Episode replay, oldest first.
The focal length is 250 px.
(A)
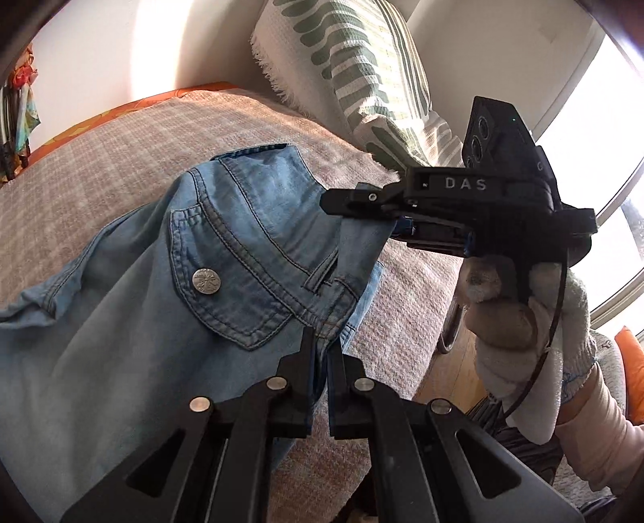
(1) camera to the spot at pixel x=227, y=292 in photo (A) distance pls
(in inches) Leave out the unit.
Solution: 5.6
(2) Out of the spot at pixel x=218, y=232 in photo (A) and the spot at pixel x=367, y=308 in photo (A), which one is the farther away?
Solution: spot at pixel x=367, y=308 in photo (A)
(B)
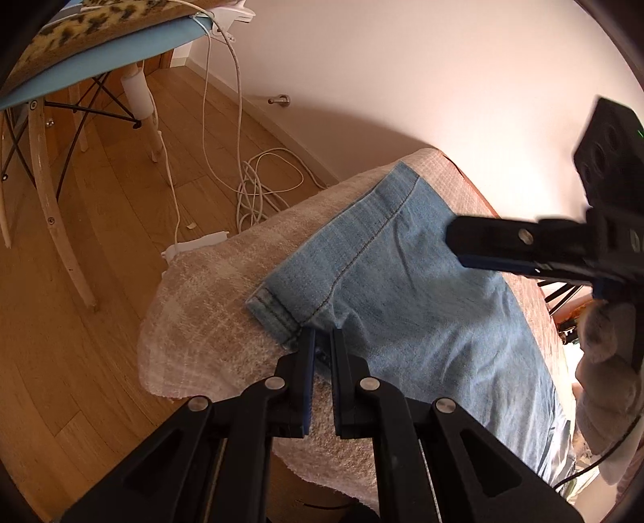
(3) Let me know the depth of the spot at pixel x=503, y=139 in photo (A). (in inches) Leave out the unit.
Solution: 4.0
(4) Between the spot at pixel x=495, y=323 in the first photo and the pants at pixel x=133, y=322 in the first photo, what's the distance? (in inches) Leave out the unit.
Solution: 8.2
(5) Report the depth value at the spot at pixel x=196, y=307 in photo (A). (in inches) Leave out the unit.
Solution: 5.2
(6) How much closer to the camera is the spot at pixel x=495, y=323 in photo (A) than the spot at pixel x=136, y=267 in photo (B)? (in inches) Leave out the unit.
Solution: 11.3
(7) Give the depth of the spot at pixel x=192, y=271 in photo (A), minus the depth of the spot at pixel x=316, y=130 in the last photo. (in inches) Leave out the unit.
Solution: -22.1
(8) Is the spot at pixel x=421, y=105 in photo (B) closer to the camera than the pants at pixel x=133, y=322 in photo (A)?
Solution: no
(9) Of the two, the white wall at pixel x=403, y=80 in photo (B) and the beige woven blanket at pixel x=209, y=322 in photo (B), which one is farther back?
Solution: white wall
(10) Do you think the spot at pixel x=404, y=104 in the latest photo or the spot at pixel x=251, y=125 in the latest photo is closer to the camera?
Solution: spot at pixel x=404, y=104 in the latest photo
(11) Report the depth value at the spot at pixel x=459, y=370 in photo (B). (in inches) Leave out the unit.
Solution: 5.8
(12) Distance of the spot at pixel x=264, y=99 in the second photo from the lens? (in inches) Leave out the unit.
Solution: 28.4
